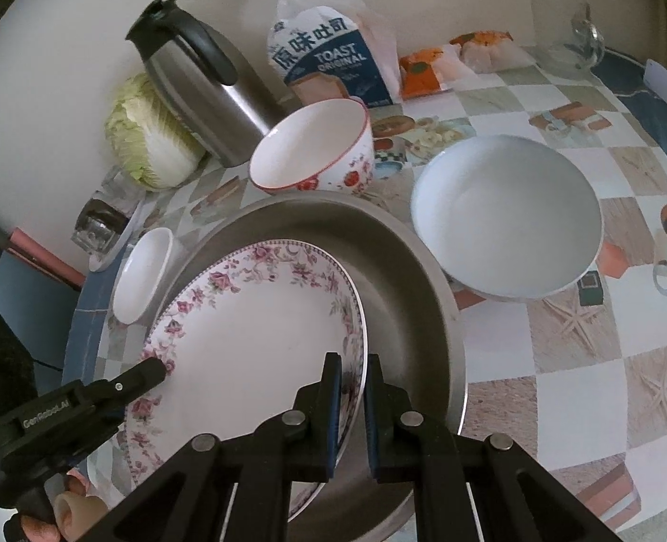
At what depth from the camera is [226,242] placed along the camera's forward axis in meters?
0.217

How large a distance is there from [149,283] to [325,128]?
27.4 cm

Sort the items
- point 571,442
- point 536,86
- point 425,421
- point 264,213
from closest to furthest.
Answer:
point 425,421 → point 571,442 → point 264,213 → point 536,86

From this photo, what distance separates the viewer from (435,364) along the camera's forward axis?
0.120 metres

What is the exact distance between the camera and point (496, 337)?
156 millimetres

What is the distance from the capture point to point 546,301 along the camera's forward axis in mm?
151

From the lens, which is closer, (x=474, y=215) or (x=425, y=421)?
(x=425, y=421)

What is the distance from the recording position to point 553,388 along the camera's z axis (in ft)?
0.411

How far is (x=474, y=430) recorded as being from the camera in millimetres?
137

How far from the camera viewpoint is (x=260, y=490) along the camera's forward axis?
4.9cm

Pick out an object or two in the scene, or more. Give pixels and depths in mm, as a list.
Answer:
- thermos (200,92): 291 mm
- floral plate (257,330): 180 mm

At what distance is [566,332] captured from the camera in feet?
0.444

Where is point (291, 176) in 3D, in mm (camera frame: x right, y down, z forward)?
(-41, -93, 275)

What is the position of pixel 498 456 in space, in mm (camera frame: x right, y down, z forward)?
(42, 48, 55)

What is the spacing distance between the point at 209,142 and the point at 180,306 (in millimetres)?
266

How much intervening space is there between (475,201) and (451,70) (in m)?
0.202

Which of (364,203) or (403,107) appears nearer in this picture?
(364,203)

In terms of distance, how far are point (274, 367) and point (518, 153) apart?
20.4cm
